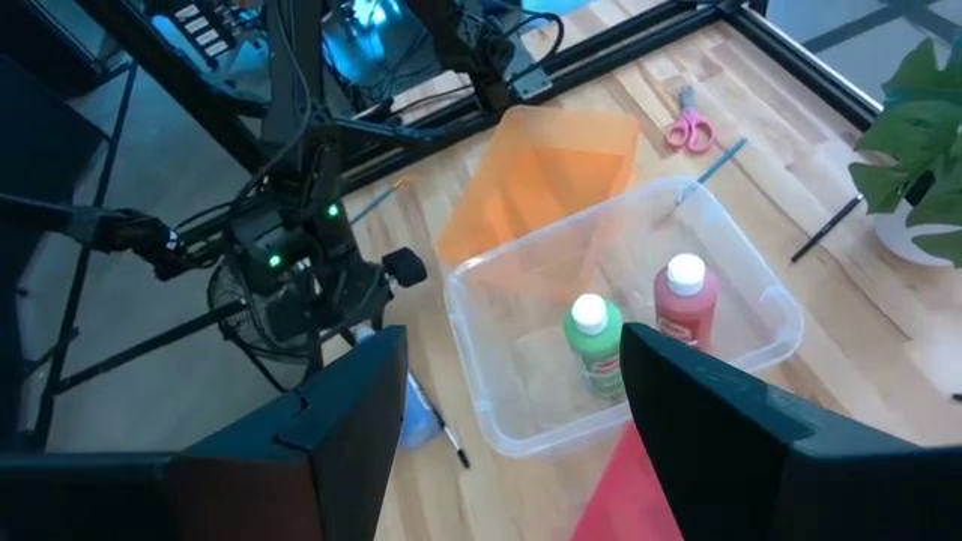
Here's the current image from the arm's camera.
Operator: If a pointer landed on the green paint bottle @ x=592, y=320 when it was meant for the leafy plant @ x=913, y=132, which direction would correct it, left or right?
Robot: right
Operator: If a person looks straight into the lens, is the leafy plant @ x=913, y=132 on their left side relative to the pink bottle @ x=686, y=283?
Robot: yes
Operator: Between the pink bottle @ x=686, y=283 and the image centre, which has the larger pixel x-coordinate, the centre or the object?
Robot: the object
